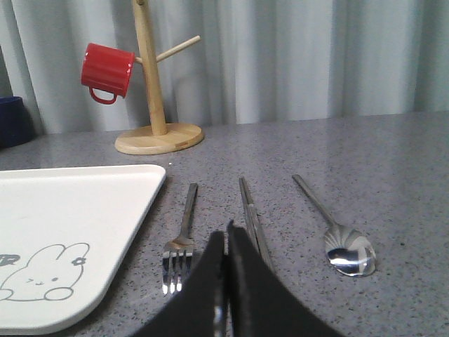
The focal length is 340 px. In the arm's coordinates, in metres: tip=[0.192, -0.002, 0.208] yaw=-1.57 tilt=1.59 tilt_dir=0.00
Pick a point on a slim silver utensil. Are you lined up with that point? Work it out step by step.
Slim silver utensil: pixel (255, 229)
Going straight down, the gripper lands: below the picture
Gap right in the picture ≈ 0.017 m
Gap up in the picture ≈ 0.176 m
Picture right, in the arm's axes = (cos(yaw), sin(yaw)) = (cos(-1.57), sin(-1.57)) = (0.001, -1.000)
Picture up, in the arm's axes = (-sin(yaw), cos(yaw)) = (1.000, 0.001)
Move = gap right × picture right + gap up × picture up = 0.017 × (0.001, -1.000) + 0.176 × (1.000, 0.001) = (0.176, -0.017) m
New position = tip + move = (0.192, -0.002) + (0.176, -0.017) = (0.368, -0.019) m
Length of the move = √(0.176² + (-0.017)²) = 0.177 m
Lined up (within 0.02 m)? 0.177 ≥ 0.02, so no
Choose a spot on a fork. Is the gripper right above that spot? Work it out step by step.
Fork: pixel (178, 249)
Going straight down, the gripper lands: below the picture
Gap right in the picture ≈ -0.045 m
Gap up in the picture ≈ 0.129 m
Picture right, in the arm's axes = (cos(yaw), sin(yaw)) = (cos(-1.57), sin(-1.57)) = (0.001, -1.000)
Picture up, in the arm's axes = (-sin(yaw), cos(yaw)) = (1.000, 0.001)
Move = gap right × picture right + gap up × picture up = -0.045 × (0.001, -1.000) + 0.129 × (1.000, 0.001) = (0.129, 0.045) m
New position = tip + move = (0.192, -0.002) + (0.129, 0.045) = (0.321, 0.043) m
Length of the move = √(0.129² + 0.045²) = 0.137 m
Lined up (within 0.02 m)? 0.137 ≥ 0.02, so no
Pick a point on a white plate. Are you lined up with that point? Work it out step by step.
White plate: pixel (71, 221)
Going straight down, the gripper lands: below the picture
Gap right in the picture ≈ -0.167 m
Gap up in the picture ≈ 0.212 m
Picture right, in the arm's axes = (cos(yaw), sin(yaw)) = (cos(-1.57), sin(-1.57)) = (0.001, -1.000)
Picture up, in the arm's axes = (-sin(yaw), cos(yaw)) = (1.000, 0.001)
Move = gap right × picture right + gap up × picture up = -0.167 × (0.001, -1.000) + 0.212 × (1.000, 0.001) = (0.212, 0.167) m
New position = tip + move = (0.192, -0.002) + (0.212, 0.167) = (0.404, 0.165) m
Length of the move = √(0.212² + 0.167²) = 0.270 m
Lined up (within 0.02 m)? 0.270 ≥ 0.02, so no
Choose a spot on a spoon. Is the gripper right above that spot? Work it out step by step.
Spoon: pixel (349, 252)
Going straight down, the gripper lands: below the picture
Gap right in the picture ≈ 0.086 m
Gap up in the picture ≈ 0.130 m
Picture right, in the arm's axes = (cos(yaw), sin(yaw)) = (cos(-1.57), sin(-1.57)) = (0.001, -1.000)
Picture up, in the arm's axes = (-sin(yaw), cos(yaw)) = (1.000, 0.001)
Move = gap right × picture right + gap up × picture up = 0.086 × (0.001, -1.000) + 0.130 × (1.000, 0.001) = (0.130, -0.086) m
New position = tip + move = (0.192, -0.002) + (0.130, -0.086) = (0.322, -0.088) m
Length of the move = √(0.130² + (-0.086)²) = 0.156 m
Lined up (within 0.02 m)? 0.156 ≥ 0.02, so no
